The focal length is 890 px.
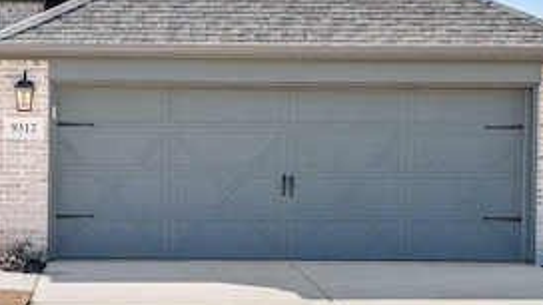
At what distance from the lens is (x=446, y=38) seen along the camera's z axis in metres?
12.1

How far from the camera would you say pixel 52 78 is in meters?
11.5

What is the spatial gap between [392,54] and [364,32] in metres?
0.51

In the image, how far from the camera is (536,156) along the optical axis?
12341mm

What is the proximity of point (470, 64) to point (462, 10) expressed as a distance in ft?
3.20

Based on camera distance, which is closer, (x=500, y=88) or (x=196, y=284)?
(x=196, y=284)

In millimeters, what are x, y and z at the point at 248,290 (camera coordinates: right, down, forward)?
(-261, 1531, 9936)

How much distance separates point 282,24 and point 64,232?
13.3 feet

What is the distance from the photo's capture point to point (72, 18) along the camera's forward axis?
38.5 feet

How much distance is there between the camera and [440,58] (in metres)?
12.1

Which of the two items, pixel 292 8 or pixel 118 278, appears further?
pixel 292 8

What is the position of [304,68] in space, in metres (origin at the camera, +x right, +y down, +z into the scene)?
(0.42, -1.10, 11.98)

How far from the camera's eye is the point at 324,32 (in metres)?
12.0

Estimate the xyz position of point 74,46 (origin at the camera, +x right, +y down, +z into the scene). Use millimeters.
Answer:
(-2518, -1361, 11278)

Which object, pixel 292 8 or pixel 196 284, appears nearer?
pixel 196 284

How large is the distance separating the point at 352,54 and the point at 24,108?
14.1 ft

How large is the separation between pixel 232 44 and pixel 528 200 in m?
4.46

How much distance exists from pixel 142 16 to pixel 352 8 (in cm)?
290

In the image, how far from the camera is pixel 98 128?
38.8 feet

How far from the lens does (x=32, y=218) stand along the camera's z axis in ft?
37.5

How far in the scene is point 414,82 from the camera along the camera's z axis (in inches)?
479
